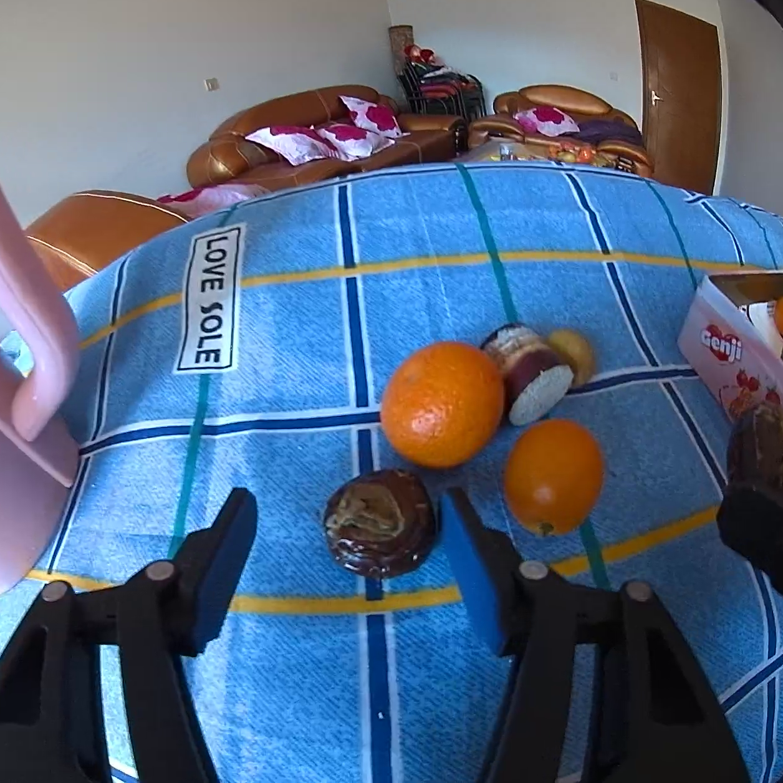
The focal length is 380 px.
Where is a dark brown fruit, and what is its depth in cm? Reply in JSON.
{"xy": [379, 519], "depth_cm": 11.0}
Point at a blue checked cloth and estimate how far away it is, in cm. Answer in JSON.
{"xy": [337, 677], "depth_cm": 9.4}
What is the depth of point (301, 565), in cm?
12.3
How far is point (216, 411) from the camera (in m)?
0.174
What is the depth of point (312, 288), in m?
0.191
